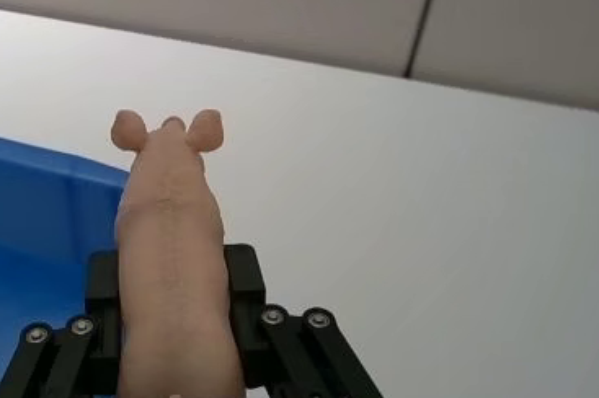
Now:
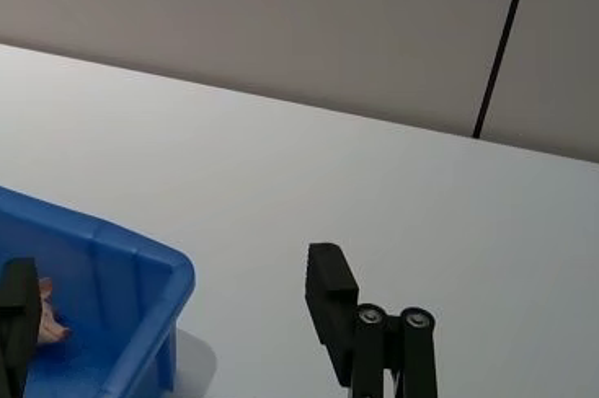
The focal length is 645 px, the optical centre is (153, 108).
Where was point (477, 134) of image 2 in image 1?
[409, 74]
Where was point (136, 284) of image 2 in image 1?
[112, 216]
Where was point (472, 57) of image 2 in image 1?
[405, 2]
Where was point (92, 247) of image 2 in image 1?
[69, 183]
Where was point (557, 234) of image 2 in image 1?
[482, 159]
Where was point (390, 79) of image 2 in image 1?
[330, 24]
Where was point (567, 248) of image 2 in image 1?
[491, 172]
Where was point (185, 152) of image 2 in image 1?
[138, 98]
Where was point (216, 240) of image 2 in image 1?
hidden
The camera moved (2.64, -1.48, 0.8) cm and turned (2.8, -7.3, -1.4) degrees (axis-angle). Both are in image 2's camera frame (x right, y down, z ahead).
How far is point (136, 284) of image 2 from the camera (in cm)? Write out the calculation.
In image 1: (112, 216)
Lens distortion: small
With the camera's turn undone = (112, 216) rotated by (-2.8, 7.3, 1.4) degrees = (191, 249)
Disparity in x = 191 - 136 = 55 px
Pixels from centre = 191 - 153 = 38 px
Depth = (focal length * move right - pixels from centre * move ahead) / disparity = (645 * 2.64 - 38 * 0.8) / 55 = (1702.8 - 30.4) / 55 = 1672.4 / 55 = 30.4 cm
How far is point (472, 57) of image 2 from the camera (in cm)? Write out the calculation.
In image 1: (405, 2)
Lens distortion: small
With the camera's turn undone = (405, 2) rotated by (-2.8, 7.3, 1.4) degrees = (505, 36)
Disparity in x = 505 - 472 = 33 px
Pixels from centre = 505 - 153 = 352 px
Depth = (focal length * move right - pixels from centre * move ahead) / disparity = (645 * 2.64 - 352 * 0.8) / 33 = (1702.8 - 281.6) / 33 = 1421.2 / 33 = 43.1 cm
